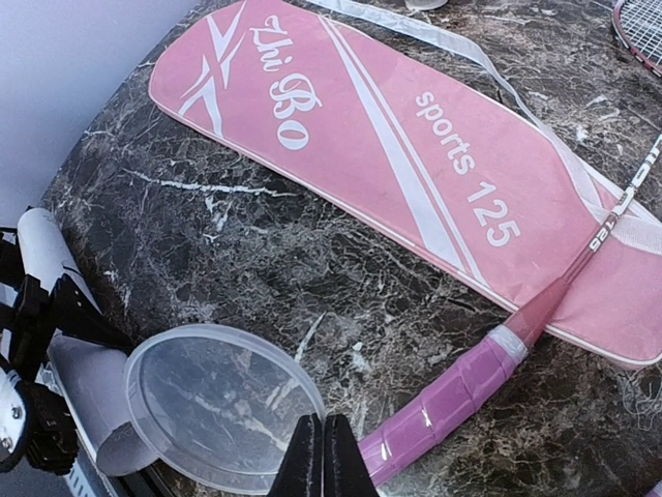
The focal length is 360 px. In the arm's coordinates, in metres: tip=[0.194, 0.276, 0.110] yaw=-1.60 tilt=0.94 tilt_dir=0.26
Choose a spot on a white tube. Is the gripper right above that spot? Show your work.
White tube: pixel (88, 370)
Spot straight below the gripper: (383, 419)
Gap right in the image: about -0.197 m
Gap up in the image: about 0.018 m
Image right, in the arm's axes = (cos(yaw), sin(yaw)) = (cos(-1.60), sin(-1.60)) = (-0.029, -1.000)
Image up, in the arm's axes = (-sin(yaw), cos(yaw)) = (1.000, -0.029)
Move = gap right * image right + gap up * image up = -0.197 * (-0.029, -1.000) + 0.018 * (1.000, -0.029) = (0.024, 0.196) m
New position = tip + move = (0.194, 0.276) + (0.024, 0.196) = (0.218, 0.472) m
Distance to move = sqrt(0.024^2 + 0.196^2) = 0.197 m
Lined up (within 0.02 m)? 0.197 >= 0.02, so no
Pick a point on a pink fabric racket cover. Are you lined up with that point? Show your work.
Pink fabric racket cover: pixel (398, 144)
Spot straight below the gripper: (383, 419)
Gap right in the image: about 0.022 m
Gap up in the image: about 0.176 m
Image right, in the arm's axes = (cos(yaw), sin(yaw)) = (cos(-1.60), sin(-1.60)) = (-0.029, -1.000)
Image up, in the arm's axes = (-sin(yaw), cos(yaw)) = (1.000, -0.029)
Move = gap right * image right + gap up * image up = 0.022 * (-0.029, -1.000) + 0.176 * (1.000, -0.029) = (0.175, -0.027) m
New position = tip + move = (0.194, 0.276) + (0.175, -0.027) = (0.369, 0.249) m
Distance to move = sqrt(0.175^2 + (-0.027)^2) = 0.177 m
Lined up (within 0.02 m)? 0.177 >= 0.02, so no
